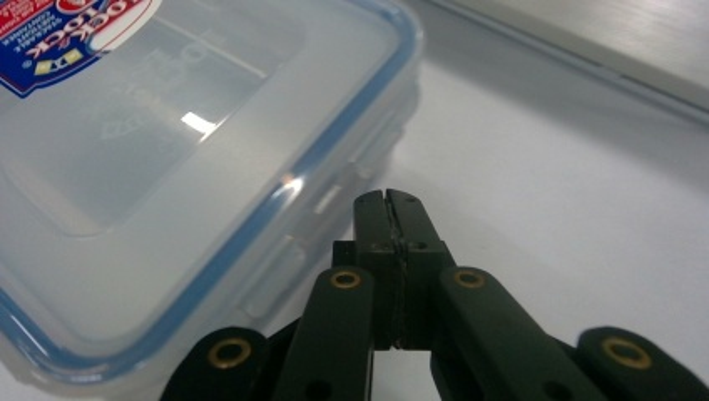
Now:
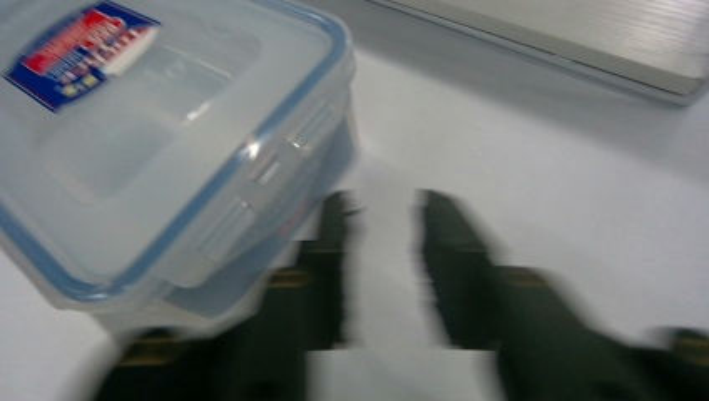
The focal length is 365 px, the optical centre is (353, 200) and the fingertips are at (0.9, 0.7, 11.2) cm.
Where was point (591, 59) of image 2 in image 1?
[643, 75]
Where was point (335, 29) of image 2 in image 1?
[402, 19]
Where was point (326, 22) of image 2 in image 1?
[392, 10]
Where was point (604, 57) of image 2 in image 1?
[658, 75]
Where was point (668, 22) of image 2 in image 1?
out of view
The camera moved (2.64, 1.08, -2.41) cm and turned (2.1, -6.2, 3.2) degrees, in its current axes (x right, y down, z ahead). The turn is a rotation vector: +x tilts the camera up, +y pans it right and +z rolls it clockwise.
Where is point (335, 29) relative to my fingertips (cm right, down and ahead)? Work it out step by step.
Same point in image 1: (402, 19)
Lens distortion: small
With the camera's turn undone = (402, 19) rotated by (-2.1, 6.2, -3.2) degrees = (432, 29)
Disparity in x = 432 − 335 = 97 px
Pixels from centre = 432 − 353 = 79 px
Depth = (focal length × move right − pixels from centre × move ahead) / disparity = (365 × 2.64 − 79 × (-2.41)) / 97 = (963.6 − (-190.39)) / 97 = 1153.99 / 97 = 11.9 cm
Right of the camera = (x − centre x) × depth / focal length = (335 − 353) × 11.9 / 365 = -0.6 cm
Down from the camera = (y − centre y) × depth / focal length = (29 − 200) × 11.9 / 365 = -5.6 cm
Offset = (right, down, depth) − fingertips = (-0.6, -5.6, 11.9) − (0.9, 0.7, 11.2) = (-1.5, -6.3, 0.7) cm
Is that point where the fingertips would close? no
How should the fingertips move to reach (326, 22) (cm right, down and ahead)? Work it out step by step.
Same point in image 1: (392, 10)
Lens distortion: small
With the camera's turn undone = (392, 10) rotated by (-2.1, 6.2, -3.2) degrees = (421, 21)
Disparity in x = 421 − 326 = 95 px
Pixels from centre = 421 − 353 = 68 px
Depth = (focal length × move right − pixels from centre × move ahead) / disparity = (365 × 2.64 − 68 × (-2.41)) / 95 = (963.6 − (-163.88)) / 95 = 1127.48 / 95 = 11.9 cm
Right of the camera = (x − centre x) × depth / focal length = (326 − 353) × 11.9 / 365 = -0.9 cm
Down from the camera = (y − centre y) × depth / focal length = (22 − 200) × 11.9 / 365 = -5.8 cm
Offset = (right, down, depth) − fingertips = (-0.9, -5.8, 11.9) − (0.9, 0.7, 11.2) = (-1.8, -6.5, 0.7) cm
Is that point where the fingertips would close? no
